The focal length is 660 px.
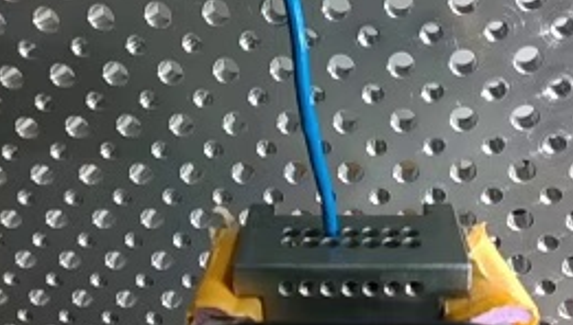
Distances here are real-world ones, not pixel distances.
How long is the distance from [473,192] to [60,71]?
0.502 feet

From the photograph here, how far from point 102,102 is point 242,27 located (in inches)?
2.42

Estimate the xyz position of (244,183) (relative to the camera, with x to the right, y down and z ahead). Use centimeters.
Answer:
(-1.5, 0.8, 24.8)

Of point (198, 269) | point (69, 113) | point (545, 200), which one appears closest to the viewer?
point (545, 200)

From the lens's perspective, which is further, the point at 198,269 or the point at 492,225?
the point at 198,269

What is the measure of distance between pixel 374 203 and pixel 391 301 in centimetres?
13.1

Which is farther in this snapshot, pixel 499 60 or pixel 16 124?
pixel 16 124

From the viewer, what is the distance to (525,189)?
227mm

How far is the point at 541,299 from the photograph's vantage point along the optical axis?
24.6 centimetres

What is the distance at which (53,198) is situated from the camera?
0.883ft

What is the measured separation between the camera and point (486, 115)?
0.712ft

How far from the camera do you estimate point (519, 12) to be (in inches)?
7.84

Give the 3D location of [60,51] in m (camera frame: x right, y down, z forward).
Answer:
(-0.078, -0.039, 0.238)

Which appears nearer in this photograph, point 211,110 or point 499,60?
point 499,60

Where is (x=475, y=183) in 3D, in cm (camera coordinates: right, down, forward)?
(6.7, 0.7, 22.9)

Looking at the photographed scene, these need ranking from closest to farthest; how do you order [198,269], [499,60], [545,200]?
[499,60], [545,200], [198,269]

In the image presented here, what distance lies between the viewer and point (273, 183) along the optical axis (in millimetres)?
246

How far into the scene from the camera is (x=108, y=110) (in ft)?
0.81

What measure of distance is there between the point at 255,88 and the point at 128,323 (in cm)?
12.9

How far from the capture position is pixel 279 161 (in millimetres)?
241

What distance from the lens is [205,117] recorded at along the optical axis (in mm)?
239

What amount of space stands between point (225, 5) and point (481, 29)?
0.08 meters
